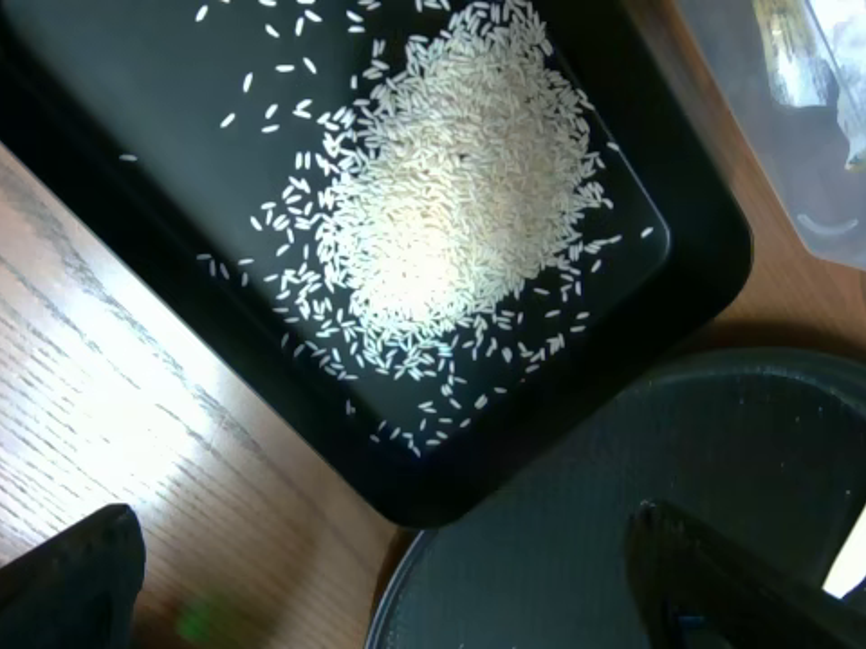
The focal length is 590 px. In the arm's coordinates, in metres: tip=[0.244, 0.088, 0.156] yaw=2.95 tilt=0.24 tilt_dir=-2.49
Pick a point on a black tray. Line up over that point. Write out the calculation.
Black tray: at (96, 82)
Going straight down, the gripper lands at: (325, 298)
Gap right in the picture ~ -0.084 m
Gap up in the picture ~ 0.086 m
Picture right, in the arm's axes = (cos(yaw), sin(yaw)) = (cos(2.95), sin(2.95)) = (-0.982, 0.190)
Picture up, in the arm's axes = (-sin(yaw), cos(yaw)) = (-0.190, -0.982)
Move = gap right * picture right + gap up * picture up = -0.084 * (-0.982, 0.190) + 0.086 * (-0.190, -0.982) = (0.066, -0.100) m
Target = tip + move = (0.244, 0.088) + (0.066, -0.100) = (0.310, -0.012) m
Length of the move = sqrt(0.066**2 + (-0.100)**2) = 0.120 m
Lined up already (within 0.02 m)? 0.120 >= 0.02, so no
